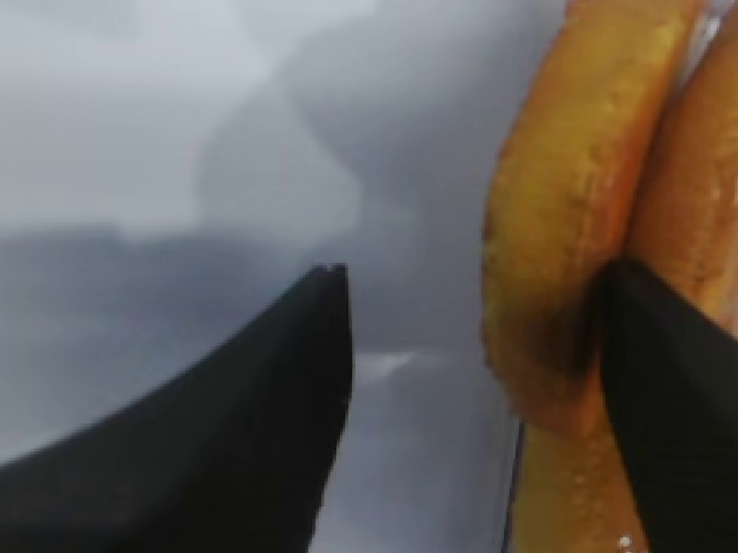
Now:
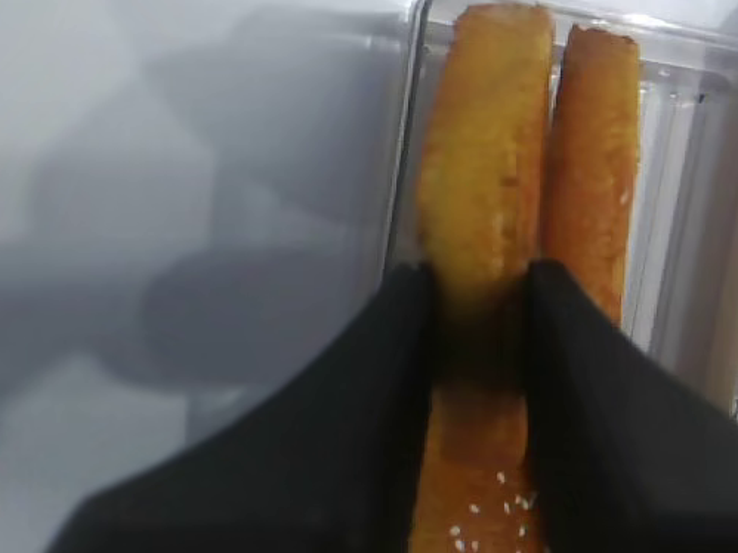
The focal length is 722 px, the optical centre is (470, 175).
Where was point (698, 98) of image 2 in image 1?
out of view
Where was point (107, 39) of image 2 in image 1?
[267, 10]
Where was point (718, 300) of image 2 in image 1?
out of view
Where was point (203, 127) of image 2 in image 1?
[360, 98]
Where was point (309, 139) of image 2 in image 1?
[465, 108]
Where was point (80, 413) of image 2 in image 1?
hidden
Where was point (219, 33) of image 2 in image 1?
out of view
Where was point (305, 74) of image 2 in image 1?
[461, 40]
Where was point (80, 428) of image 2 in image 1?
hidden
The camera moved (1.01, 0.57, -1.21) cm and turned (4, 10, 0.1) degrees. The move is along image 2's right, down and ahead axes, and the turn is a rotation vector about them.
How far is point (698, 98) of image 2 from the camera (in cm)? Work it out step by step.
Same point in image 1: out of view, so can't triangulate
Depth ≈ 24.6 cm
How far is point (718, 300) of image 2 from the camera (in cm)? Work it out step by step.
Same point in image 1: out of view, so can't triangulate
Depth ≈ 26.2 cm
